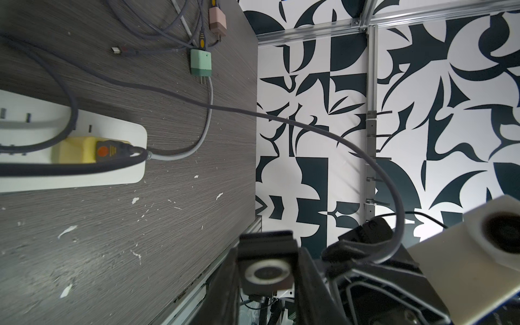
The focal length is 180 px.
7 cm of clearance, enough for the green charger cube at (199,57)? Write 1 for yes and 0 for no.
=> 1
